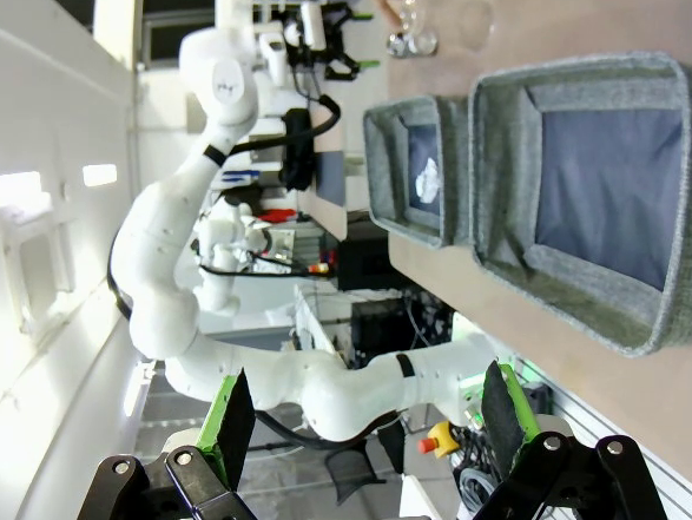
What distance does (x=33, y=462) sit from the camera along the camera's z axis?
180.2cm

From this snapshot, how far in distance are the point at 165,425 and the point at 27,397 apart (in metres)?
2.15

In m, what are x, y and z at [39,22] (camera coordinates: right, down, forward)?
(-2.206, -1.746, 2.215)

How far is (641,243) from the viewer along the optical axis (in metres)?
0.33

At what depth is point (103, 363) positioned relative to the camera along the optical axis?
336.2cm

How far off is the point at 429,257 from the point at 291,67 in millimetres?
420

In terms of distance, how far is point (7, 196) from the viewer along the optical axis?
201.5 cm

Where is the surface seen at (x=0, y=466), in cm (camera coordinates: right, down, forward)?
(-173.2, 103.6, 147.6)

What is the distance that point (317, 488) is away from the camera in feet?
10.76

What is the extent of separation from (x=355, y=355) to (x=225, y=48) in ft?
8.42

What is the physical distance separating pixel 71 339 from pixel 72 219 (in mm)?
994

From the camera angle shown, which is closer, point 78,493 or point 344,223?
point 344,223

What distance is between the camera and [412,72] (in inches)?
30.44

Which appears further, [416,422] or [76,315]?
[76,315]

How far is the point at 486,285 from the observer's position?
61.3 cm

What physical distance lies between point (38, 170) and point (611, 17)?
3.27m

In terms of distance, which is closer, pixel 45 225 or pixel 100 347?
pixel 45 225

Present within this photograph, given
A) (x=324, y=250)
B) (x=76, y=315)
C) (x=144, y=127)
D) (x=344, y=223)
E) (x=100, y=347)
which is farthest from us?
(x=144, y=127)

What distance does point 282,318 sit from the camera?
2889mm

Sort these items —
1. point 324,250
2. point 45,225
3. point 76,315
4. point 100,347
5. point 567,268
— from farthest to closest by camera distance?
point 100,347 > point 76,315 > point 45,225 > point 324,250 > point 567,268

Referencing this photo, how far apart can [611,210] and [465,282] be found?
0.33m

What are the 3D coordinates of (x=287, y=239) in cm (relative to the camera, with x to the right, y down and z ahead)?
(-30.7, -10.5, 224.3)

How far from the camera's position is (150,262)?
600 millimetres
